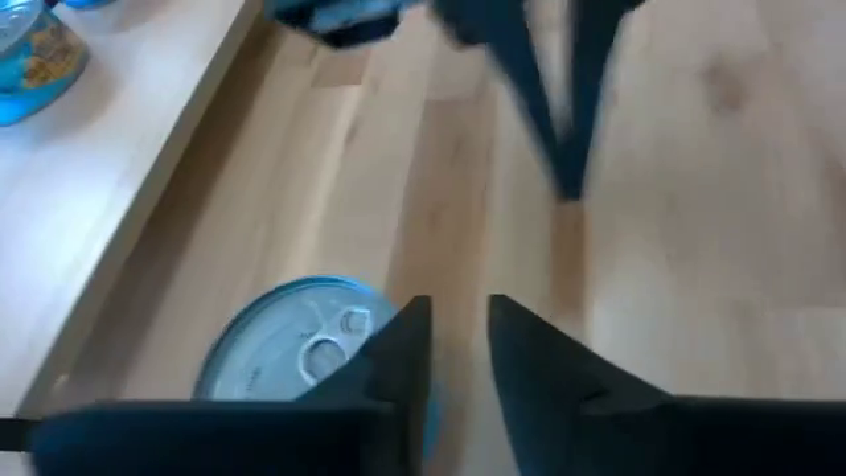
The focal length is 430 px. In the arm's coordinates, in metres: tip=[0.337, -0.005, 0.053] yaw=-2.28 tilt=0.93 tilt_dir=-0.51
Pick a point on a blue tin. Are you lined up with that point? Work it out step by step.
Blue tin: at (298, 347)
Spot straight below the gripper: (498, 380)
Gap right in the image ≈ -0.070 m
Gap up in the image ≈ 0.009 m
Image right, in the arm's axes = (cos(yaw), sin(yaw)) = (cos(-2.28), sin(-2.28)) = (-0.651, -0.759)
Image up, in the arm's axes = (-sin(yaw), cos(yaw)) = (0.759, -0.651)
Move = gap right × image right + gap up × image up = -0.070 × (-0.651, -0.759) + 0.009 × (0.759, -0.651) = (0.052, 0.047) m
New position = tip + move = (0.337, -0.005) + (0.052, 0.047) = (0.389, 0.042) m
Distance to move = √(0.052² + 0.047²) = 0.070 m
Lined up (within 0.02 m)? 0.070 ≥ 0.02, so no
